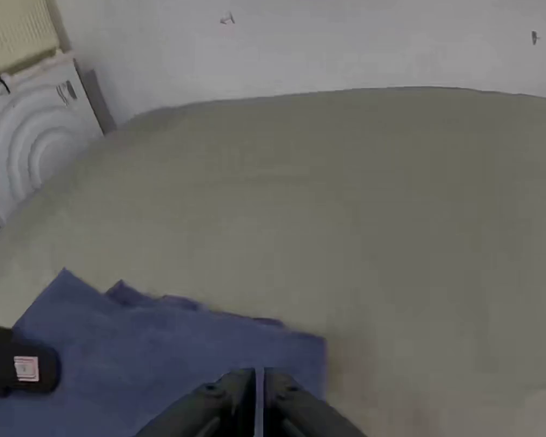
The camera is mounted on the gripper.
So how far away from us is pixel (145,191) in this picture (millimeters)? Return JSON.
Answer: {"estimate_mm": 500}
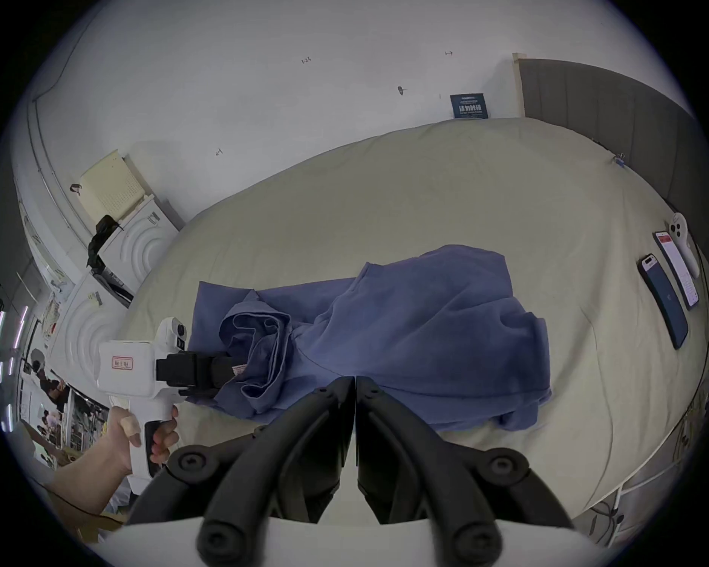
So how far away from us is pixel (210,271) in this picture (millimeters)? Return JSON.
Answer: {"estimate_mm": 442}
